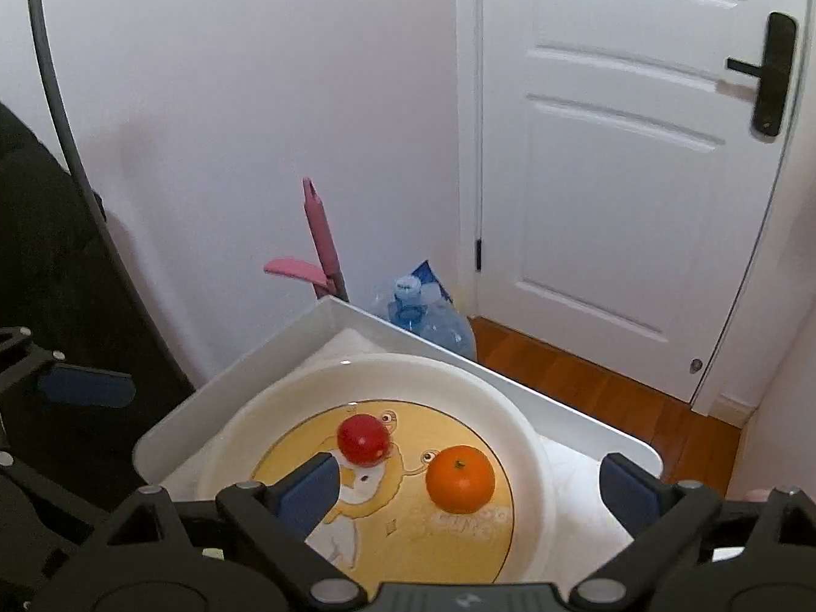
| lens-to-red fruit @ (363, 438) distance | 256 mm |
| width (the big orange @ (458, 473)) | 37 mm |
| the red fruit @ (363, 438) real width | 32 mm |
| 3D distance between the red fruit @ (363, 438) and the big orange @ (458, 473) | 62 mm |
